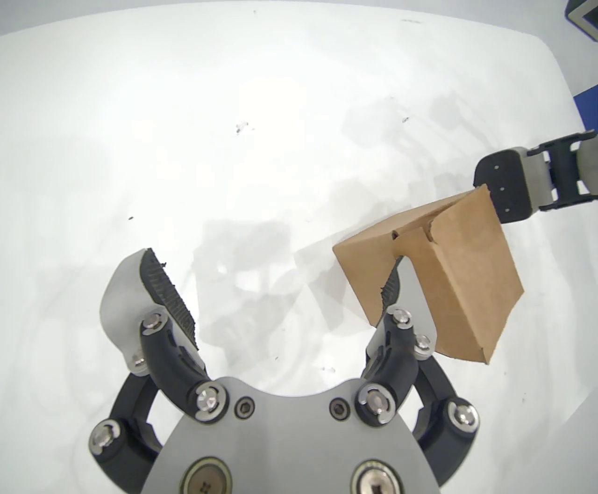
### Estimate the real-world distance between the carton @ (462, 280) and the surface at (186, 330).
5.7 inches

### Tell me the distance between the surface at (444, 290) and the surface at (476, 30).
16.7 inches

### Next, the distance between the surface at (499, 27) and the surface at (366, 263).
18.8 inches

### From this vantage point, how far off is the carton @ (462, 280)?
4.9 inches

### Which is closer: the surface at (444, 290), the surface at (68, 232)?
the surface at (444, 290)

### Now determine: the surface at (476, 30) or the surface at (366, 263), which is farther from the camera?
the surface at (476, 30)

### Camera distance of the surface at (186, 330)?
3.3 inches

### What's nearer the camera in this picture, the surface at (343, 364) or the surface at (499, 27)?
the surface at (343, 364)

